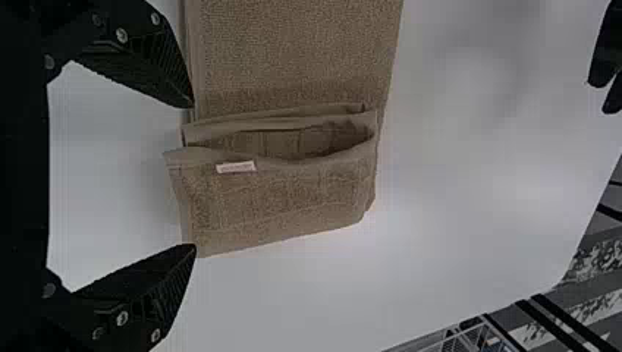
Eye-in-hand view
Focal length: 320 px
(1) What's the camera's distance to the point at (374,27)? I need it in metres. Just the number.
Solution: 0.273
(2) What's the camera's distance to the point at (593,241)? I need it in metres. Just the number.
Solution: 2.454
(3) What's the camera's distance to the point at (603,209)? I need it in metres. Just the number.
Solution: 1.444
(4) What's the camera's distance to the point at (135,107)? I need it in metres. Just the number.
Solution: 0.243
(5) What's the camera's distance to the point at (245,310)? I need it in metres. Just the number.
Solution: 0.363
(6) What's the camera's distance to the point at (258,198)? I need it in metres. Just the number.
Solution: 0.266
